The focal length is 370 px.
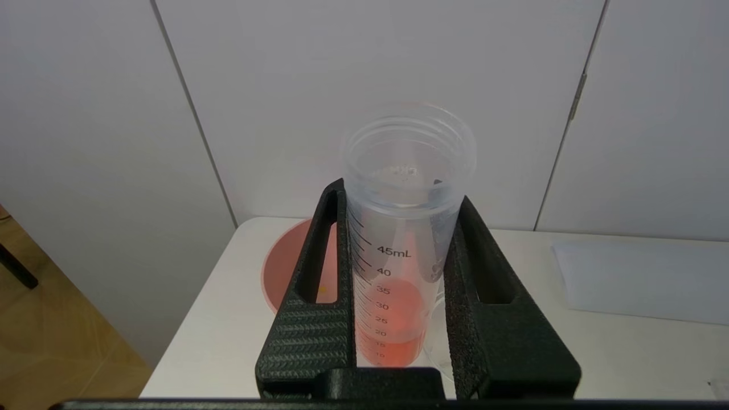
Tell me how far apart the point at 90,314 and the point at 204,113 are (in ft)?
4.487

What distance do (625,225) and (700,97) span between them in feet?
0.528

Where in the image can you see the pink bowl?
(284, 268)

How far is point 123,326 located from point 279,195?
23.41 inches

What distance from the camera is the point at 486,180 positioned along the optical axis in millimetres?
423

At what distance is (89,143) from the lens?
0.461m

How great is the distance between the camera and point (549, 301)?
1.243ft

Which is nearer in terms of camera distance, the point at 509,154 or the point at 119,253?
the point at 509,154

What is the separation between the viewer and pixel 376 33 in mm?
336

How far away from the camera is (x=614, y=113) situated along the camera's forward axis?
35.3 centimetres

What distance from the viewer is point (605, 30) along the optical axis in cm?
30.9

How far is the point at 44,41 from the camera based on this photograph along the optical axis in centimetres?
37.4

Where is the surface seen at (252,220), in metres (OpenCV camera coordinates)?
(-0.150, 0.026, 0.511)

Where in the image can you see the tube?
[406, 228]

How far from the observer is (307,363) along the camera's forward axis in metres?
0.067

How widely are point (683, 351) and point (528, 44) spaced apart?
1.016ft

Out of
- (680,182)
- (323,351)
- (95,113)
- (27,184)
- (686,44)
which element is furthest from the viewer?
(27,184)

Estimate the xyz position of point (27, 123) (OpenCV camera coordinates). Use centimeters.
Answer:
(-41.3, -9.7, 45.0)

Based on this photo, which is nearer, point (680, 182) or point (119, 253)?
point (680, 182)
